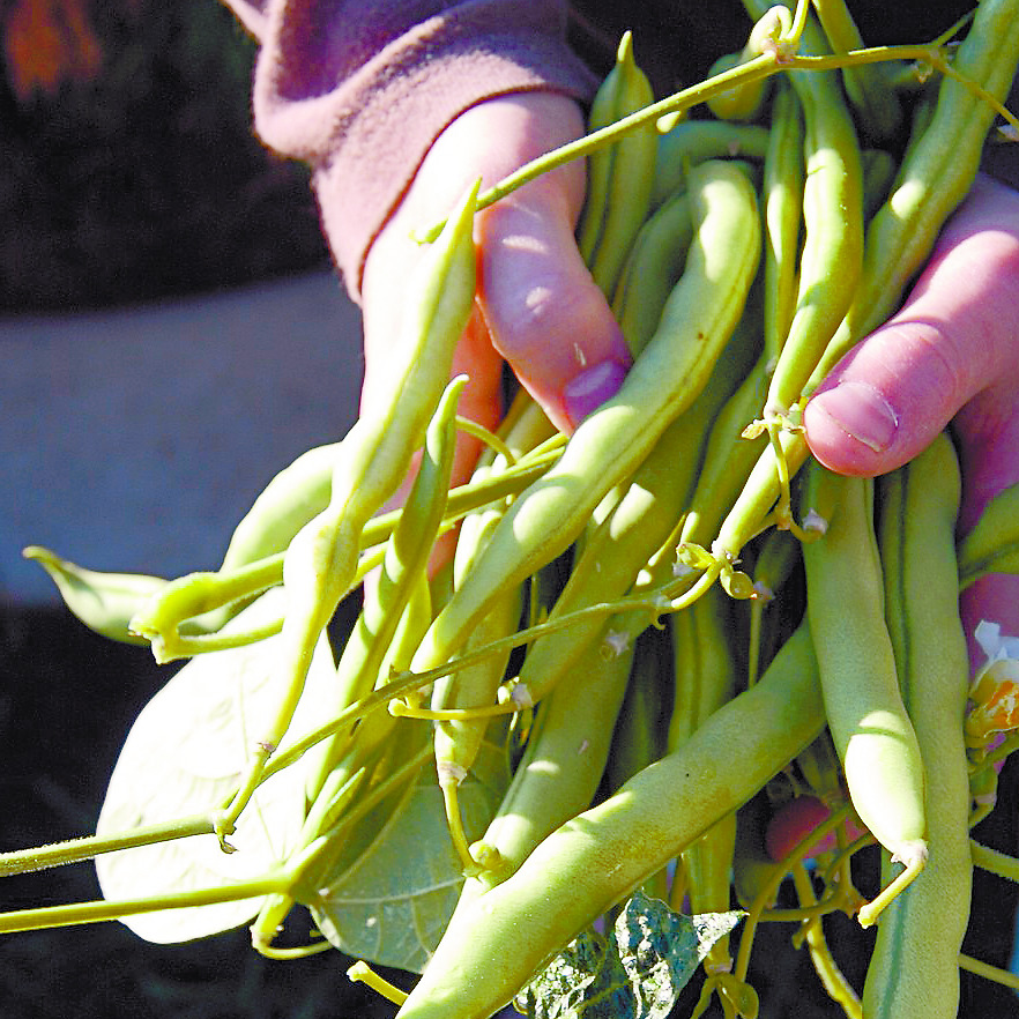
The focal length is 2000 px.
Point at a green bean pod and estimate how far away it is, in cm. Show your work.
Pixel: (370, 473)
Edges: (223, 838), (474, 188)
Size in the image = √((474 - 223)² + (838 - 188)²) = 697 px
Real size ≈ 11.9 cm
Depth = focal length × real size / size in the image = 2000 × 11.9 / 697 = 34.1 cm
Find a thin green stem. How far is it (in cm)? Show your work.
Pixel: (721, 87)
Edges: (423, 233), (938, 50)
Size in the image = √((938 - 423)² + (233 - 50)²) = 547 px
Real size ≈ 9.8 cm
Depth = focal length × real size / size in the image = 2000 × 9.8 / 547 = 35.8 cm
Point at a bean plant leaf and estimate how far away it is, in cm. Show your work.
Pixel: (202, 779)
Edges: (148, 938), (279, 593)
Size in the image = √((279 - 148)² + (938 - 593)²) = 369 px
Real size ≈ 7.1 cm
Depth = focal length × real size / size in the image = 2000 × 7.1 / 369 = 38.5 cm
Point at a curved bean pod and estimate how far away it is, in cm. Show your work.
Pixel: (627, 409)
Edges: (429, 668), (755, 196)
Size in the image = √((755 - 429)² + (668 - 196)²) = 574 px
Real size ≈ 10.4 cm
Depth = focal length × real size / size in the image = 2000 × 10.4 / 574 = 36.2 cm
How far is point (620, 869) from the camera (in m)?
0.331
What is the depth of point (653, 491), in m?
0.367
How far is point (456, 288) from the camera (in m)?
0.366
